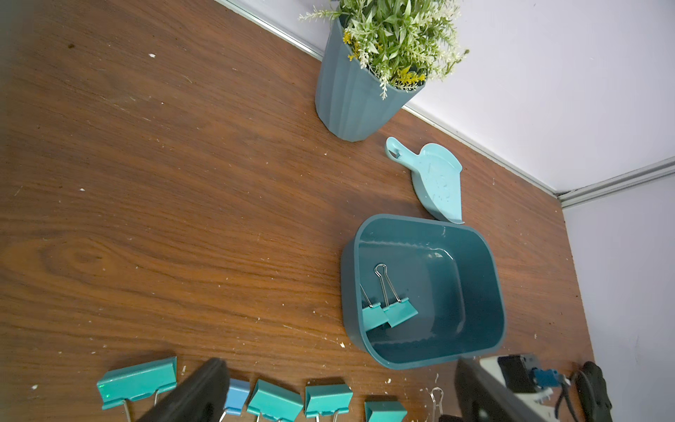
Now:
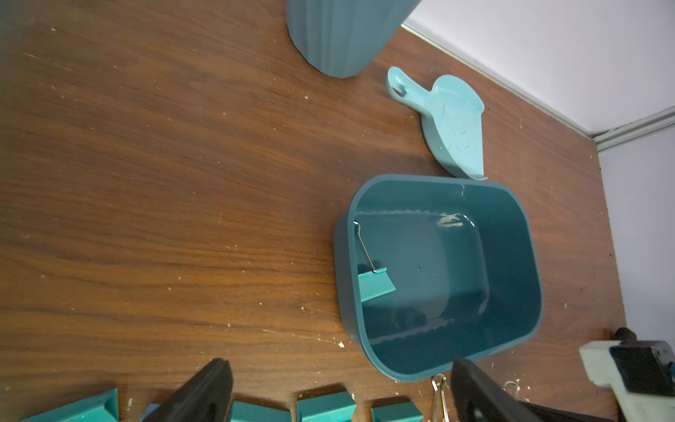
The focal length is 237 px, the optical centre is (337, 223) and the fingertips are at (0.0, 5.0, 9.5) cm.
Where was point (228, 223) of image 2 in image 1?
[264, 241]
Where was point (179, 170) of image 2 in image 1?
[233, 200]
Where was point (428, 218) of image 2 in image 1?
[416, 250]
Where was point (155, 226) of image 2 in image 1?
[213, 239]
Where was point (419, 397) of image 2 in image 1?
[405, 398]
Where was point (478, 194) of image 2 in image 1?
[455, 235]
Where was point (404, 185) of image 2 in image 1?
[396, 222]
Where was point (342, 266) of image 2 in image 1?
[348, 282]
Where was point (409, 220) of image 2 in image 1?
[401, 250]
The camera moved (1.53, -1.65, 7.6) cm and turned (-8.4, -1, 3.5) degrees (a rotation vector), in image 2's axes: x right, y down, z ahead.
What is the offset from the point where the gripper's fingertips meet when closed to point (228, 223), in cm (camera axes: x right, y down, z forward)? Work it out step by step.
Same point in image 1: (264, 241)
Lens distortion: small
Corrected for the turn = (264, 241) rotated by (8.4, 1, -3.5) degrees = (269, 210)
Disparity in x = 269 - 228 = 41 px
Pixels from centre = 269 - 337 = -68 px
Depth = (focal length * move right - pixels from centre * move ahead) / disparity = (237 * 1.53 - (-68) * 7.6) / 41 = (362.61 - (-516.8)) / 41 = 879.41 / 41 = 21.4 cm
Right of the camera = (x - centre x) * depth / focal length = (228 - 337) * 21.4 / 237 = -9.8 cm
Down from the camera = (y - centre y) * depth / focal length = (223 - 223) * 21.4 / 237 = 0.0 cm
Offset = (right, down, depth) - fingertips = (-9.8, 0.0, 21.4) - (0.0, 5.0, 9.5) = (-9.8, -5.0, 11.9) cm
Would the fingertips close on that exact spot? no
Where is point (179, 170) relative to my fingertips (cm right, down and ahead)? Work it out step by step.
Same point in image 1: (233, 200)
Lens distortion: small
Corrected for the turn = (233, 200) rotated by (8.4, 1, -3.5) degrees = (233, 171)
Disparity in x = 233 - 179 = 54 px
Pixels from centre = 233 - 337 = -104 px
Depth = (focal length * move right - pixels from centre * move ahead) / disparity = (237 * 1.53 - (-104) * 7.6) / 54 = (362.61 - (-790.4)) / 54 = 1153.01 / 54 = 21.4 cm
Right of the camera ≈ -14.3 cm
Down from the camera ≈ -4.5 cm
Offset = (right, down, depth) - fingertips = (-14.3, -4.5, 21.4) - (0.0, 5.0, 9.5) = (-14.3, -9.5, 11.9) cm
Would the fingertips close on that exact spot? no
